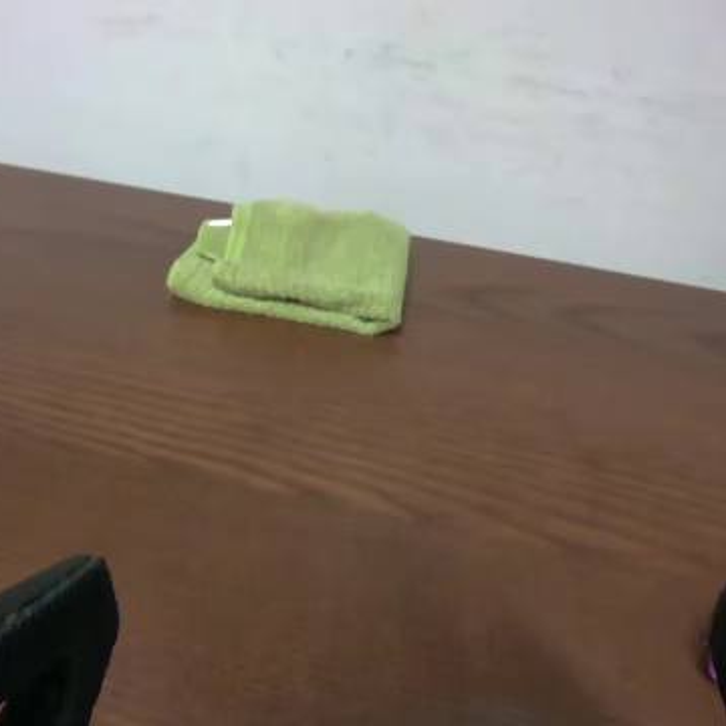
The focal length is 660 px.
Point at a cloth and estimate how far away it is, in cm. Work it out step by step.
Position in the image: (305, 265)
Endpoints: (194, 242), (403, 280)
Apparent span = sqrt((403 - 194)^2 + (280 - 242)^2) = 212 px
True span ≈ 15.9 cm
Depth = focal length * true span / apparent span = 660 * 15.9 / 212 = 49.5 cm
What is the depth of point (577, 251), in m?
0.621
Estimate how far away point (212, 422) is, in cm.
36.8
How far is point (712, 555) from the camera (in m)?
0.329
